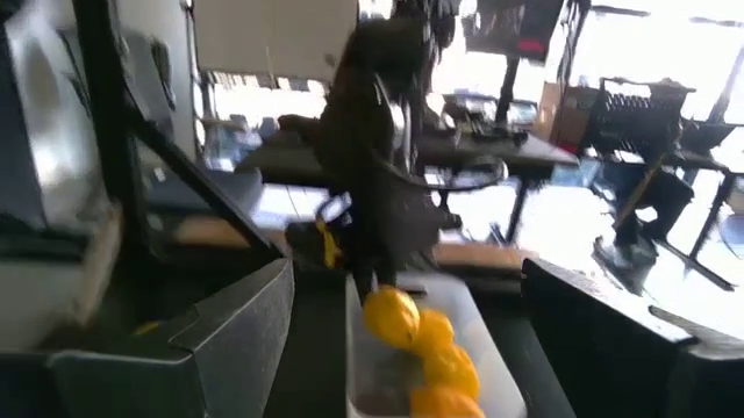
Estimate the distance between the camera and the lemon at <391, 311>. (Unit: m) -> approx. 0.373 m
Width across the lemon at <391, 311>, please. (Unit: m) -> approx. 0.061 m
